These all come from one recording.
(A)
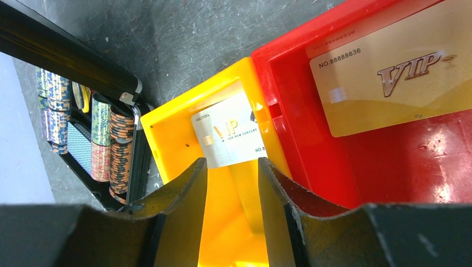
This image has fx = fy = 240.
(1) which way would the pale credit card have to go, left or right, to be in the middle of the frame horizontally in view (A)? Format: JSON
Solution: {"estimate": "left"}
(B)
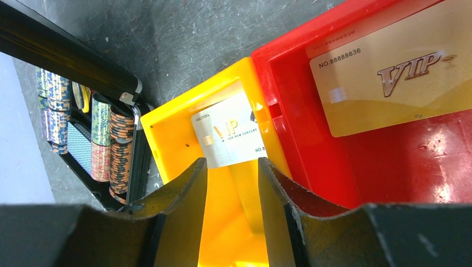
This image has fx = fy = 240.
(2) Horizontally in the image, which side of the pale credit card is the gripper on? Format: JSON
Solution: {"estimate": "left"}
